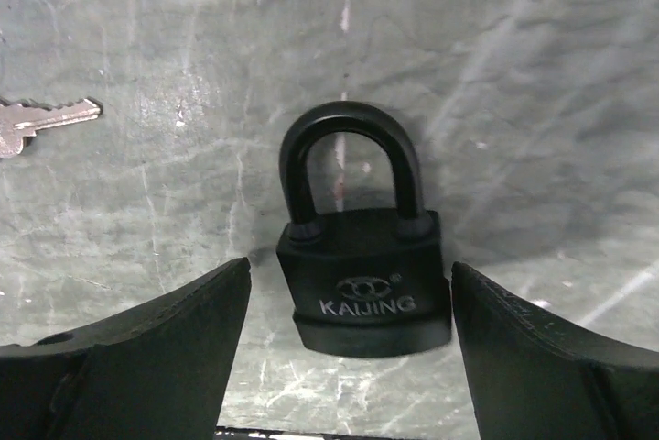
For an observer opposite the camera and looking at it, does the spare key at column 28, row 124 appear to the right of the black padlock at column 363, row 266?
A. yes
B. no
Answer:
A. yes
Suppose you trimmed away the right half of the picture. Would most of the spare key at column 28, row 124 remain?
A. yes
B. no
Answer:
A. yes
